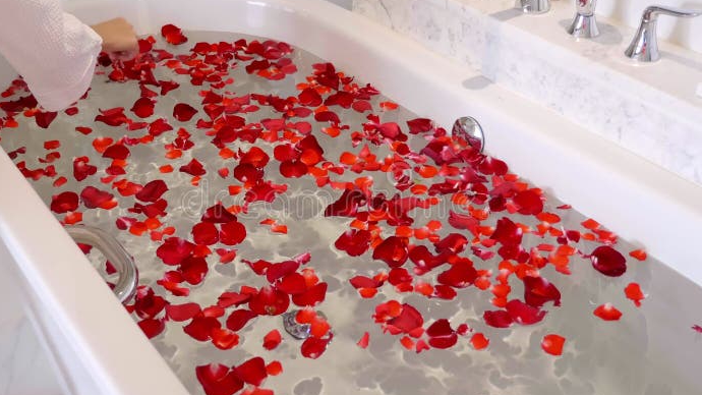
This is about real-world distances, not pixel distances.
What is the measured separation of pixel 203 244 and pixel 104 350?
53 cm

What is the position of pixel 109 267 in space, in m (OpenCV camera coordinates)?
(-0.46, 0.13, 1.55)

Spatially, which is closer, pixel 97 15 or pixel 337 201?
pixel 337 201

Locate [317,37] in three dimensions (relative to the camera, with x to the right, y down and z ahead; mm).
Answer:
(-87, -421, 2124)

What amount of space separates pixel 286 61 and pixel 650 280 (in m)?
1.14

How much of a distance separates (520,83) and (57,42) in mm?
923

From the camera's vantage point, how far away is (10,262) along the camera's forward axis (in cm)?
140

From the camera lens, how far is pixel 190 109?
196 cm

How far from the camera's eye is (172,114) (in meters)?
1.98

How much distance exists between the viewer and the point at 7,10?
1.26 metres

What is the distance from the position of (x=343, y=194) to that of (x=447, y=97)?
323 millimetres

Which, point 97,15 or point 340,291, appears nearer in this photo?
point 340,291

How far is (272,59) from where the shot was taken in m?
2.18

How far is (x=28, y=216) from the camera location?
4.43 feet

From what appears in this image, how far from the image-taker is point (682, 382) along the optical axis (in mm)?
1293

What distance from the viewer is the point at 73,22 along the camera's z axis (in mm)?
1390

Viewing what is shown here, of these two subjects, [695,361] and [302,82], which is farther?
[302,82]

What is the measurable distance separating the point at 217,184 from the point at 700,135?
963 millimetres

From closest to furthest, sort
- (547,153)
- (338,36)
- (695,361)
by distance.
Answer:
(695,361), (547,153), (338,36)

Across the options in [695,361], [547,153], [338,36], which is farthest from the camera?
[338,36]

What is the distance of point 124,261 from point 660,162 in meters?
0.97

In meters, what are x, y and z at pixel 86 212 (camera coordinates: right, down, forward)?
(-0.55, 0.03, 1.68)

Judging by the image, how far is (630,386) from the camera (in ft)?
4.25
